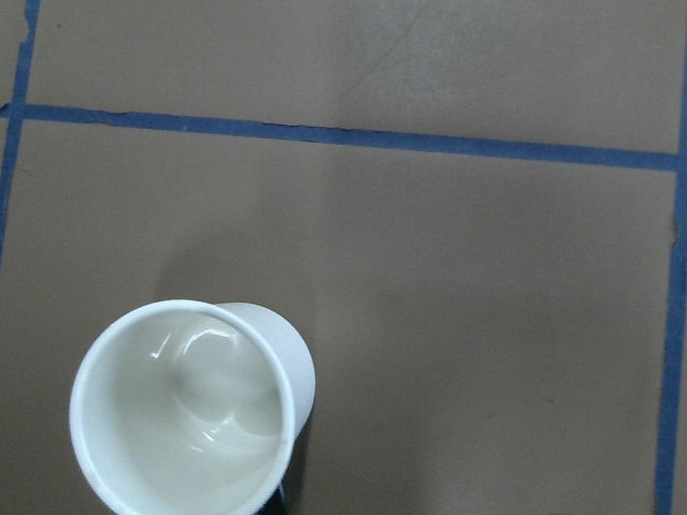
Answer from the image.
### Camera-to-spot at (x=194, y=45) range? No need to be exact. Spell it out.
Three hundred three millimetres.

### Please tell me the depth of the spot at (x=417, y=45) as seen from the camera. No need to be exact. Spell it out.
Two hundred eighty-nine millimetres.

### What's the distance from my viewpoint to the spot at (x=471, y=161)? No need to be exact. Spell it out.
Two hundred eighty-two millimetres.

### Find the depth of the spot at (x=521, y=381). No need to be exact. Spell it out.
Two hundred seventy-three millimetres.

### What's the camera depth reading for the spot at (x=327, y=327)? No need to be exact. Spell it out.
Two hundred eighty-six millimetres.

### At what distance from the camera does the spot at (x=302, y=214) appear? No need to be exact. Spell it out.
Two hundred ninety-one millimetres.

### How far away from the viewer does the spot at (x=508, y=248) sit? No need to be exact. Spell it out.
Two hundred seventy-eight millimetres.

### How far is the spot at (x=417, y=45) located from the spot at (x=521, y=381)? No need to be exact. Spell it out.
Two hundred millimetres.

